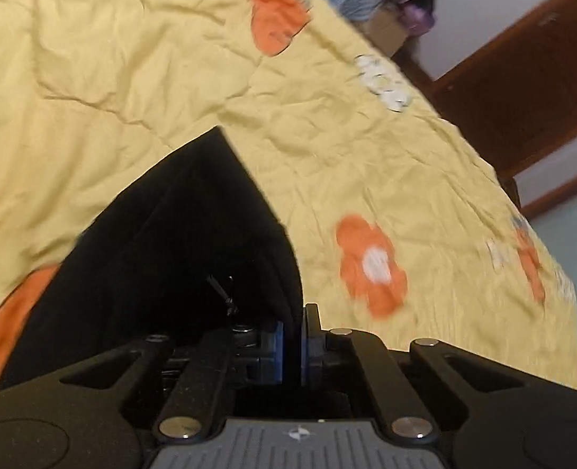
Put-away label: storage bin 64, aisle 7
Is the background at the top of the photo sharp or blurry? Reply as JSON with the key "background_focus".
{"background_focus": "blurry"}
From where this photo was taken, how far away is the spot at (382, 319)? Answer in a sentence.
From the viewpoint of this photo, the spot at (382, 319) is 32.2 cm away.
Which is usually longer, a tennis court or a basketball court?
A basketball court is usually longer than a tennis court.
The bedspread at (90, 77) is how far from the point at (567, 72)? Answer in a sentence.
As the crow flies, the point at (567, 72) to the bedspread at (90, 77) is 256.8 cm.
Tell me if the spot at (340, 290) is beyond 20 cm from the camera. True or false?
true
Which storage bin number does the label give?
The label gives storage bin 64.
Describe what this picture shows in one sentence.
A black gripper is at the bottom of the view, by a piece of black fabric that lies on a yellow cloth with orange and white flowers.
ok so the bedspread at (90, 77) and the point at (567, 72), which one is further away from the camera in this shot
Answer in a sentence.
Between the bedspread at (90, 77) and the point at (567, 72), the one lying at greater depth is the point at (567, 72).
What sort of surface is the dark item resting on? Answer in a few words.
A yellow flowered cloth
